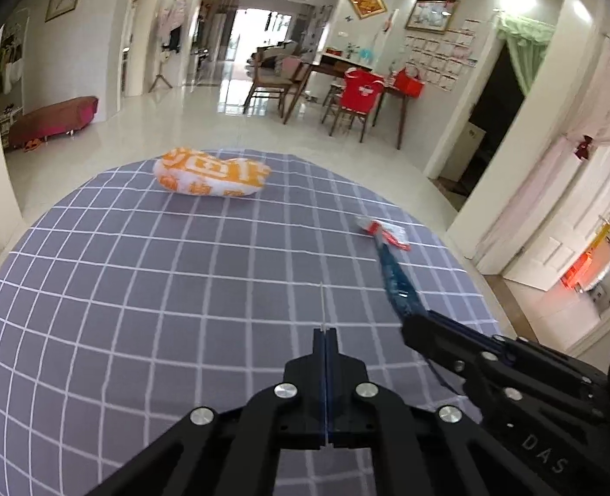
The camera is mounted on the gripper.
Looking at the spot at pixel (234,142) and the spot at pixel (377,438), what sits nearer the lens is the spot at pixel (377,438).
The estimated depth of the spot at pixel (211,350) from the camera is 16.1cm.
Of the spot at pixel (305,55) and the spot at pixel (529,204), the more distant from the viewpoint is the spot at pixel (305,55).
